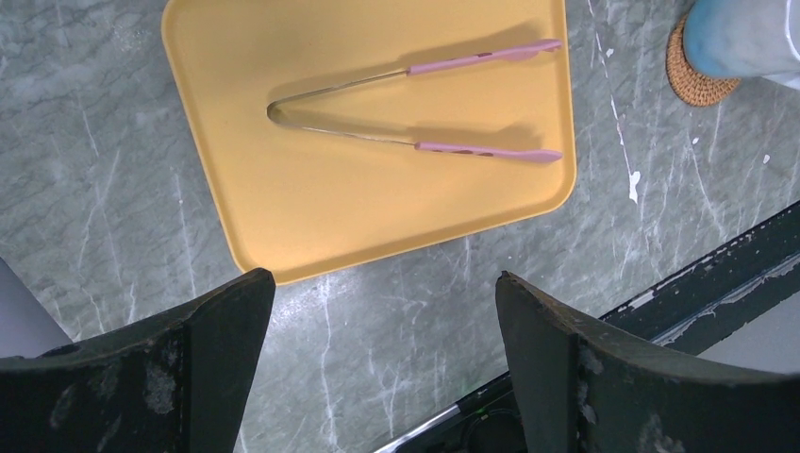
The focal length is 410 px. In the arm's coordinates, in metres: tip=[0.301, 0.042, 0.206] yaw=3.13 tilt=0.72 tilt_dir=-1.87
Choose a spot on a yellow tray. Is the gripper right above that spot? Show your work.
Yellow tray: pixel (331, 202)
Where the gripper would land: (335, 203)
Gap right in the picture: about -0.003 m
Gap up in the picture: about 0.001 m
Picture right, in the arm's axes = (cos(yaw), sin(yaw)) = (cos(3.13), sin(3.13)) = (-1.000, 0.012)
Picture up, in the arm's axes = (-sin(yaw), cos(yaw)) = (-0.012, -1.000)
Move = gap right * picture right + gap up * picture up = -0.003 * (-1.000, 0.012) + 0.001 * (-0.012, -1.000) = (0.003, -0.001) m
Target = tip + move = (0.301, 0.042) + (0.003, -0.001) = (0.304, 0.041) m
Distance to move = sqrt(0.003^2 + (-0.001)^2) = 0.003 m
Lined up (within 0.02 m)? 0.003 < 0.02, so yes
